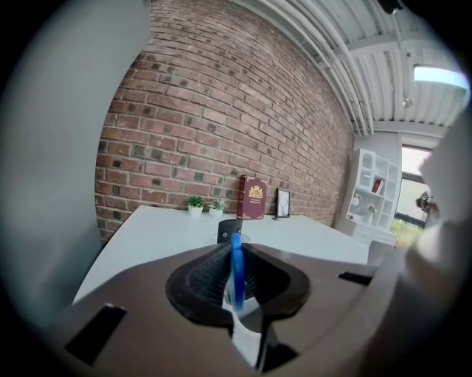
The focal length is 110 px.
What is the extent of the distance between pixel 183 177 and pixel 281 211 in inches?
25.67

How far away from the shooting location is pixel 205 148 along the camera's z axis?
0.493 metres

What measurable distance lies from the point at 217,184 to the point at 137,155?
0.386 m

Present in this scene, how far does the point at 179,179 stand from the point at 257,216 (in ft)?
1.420

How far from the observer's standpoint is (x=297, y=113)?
0.719 m

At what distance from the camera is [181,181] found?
0.477 metres

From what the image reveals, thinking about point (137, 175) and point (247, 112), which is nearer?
point (137, 175)

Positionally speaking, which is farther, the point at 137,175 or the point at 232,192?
the point at 232,192

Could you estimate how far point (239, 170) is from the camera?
0.598m

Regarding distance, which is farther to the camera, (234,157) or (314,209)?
(314,209)

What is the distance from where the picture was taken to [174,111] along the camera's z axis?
393mm

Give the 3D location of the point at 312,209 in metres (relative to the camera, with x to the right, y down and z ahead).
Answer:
(0.876, 0.234, 1.107)

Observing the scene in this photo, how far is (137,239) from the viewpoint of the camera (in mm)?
226

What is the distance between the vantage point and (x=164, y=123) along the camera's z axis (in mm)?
390

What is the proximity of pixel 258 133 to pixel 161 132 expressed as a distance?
498mm

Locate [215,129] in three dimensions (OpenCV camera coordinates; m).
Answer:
(-0.096, -0.284, 0.493)

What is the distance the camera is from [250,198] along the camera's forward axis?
1.863ft

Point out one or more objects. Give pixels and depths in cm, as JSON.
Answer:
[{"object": "blue-handled scissors", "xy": [237, 274], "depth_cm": 8.0}]
